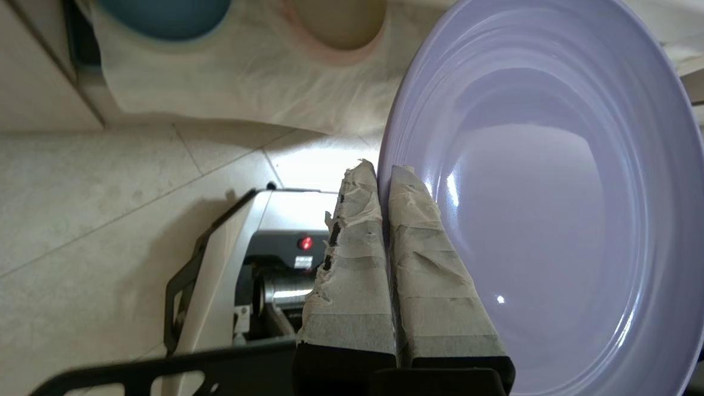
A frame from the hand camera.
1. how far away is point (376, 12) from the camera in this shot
27.5 inches
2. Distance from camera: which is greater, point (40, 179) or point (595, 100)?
point (40, 179)
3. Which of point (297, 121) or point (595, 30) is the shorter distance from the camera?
point (595, 30)
